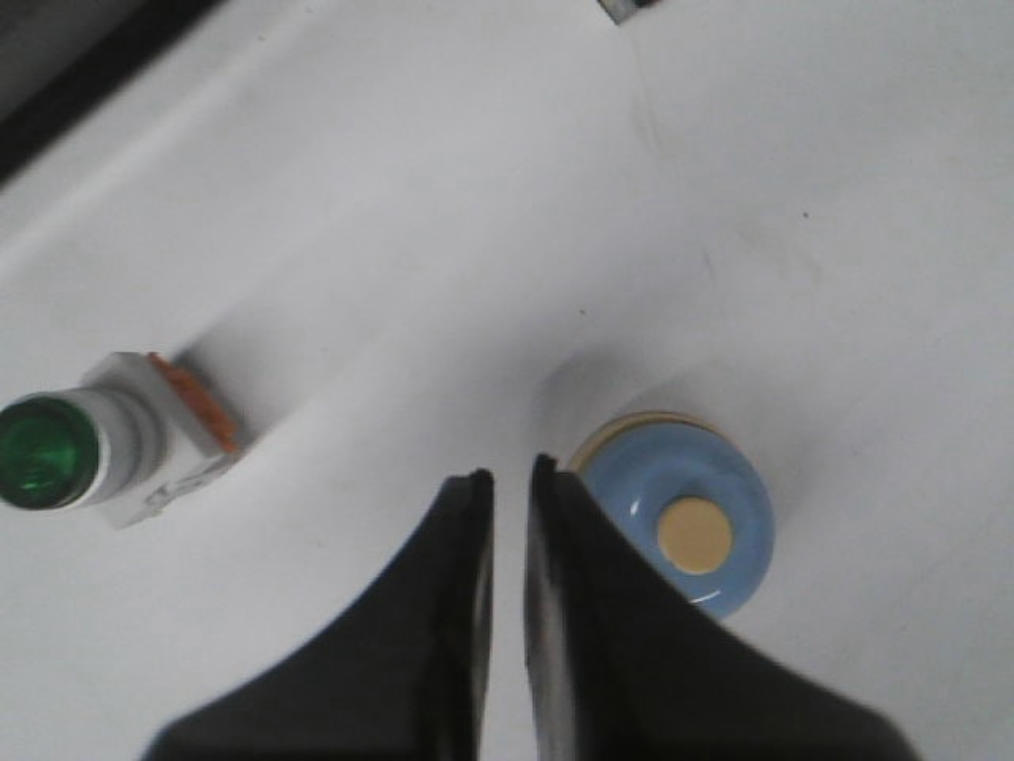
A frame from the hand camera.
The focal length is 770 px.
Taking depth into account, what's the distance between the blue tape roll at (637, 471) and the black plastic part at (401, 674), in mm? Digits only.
164
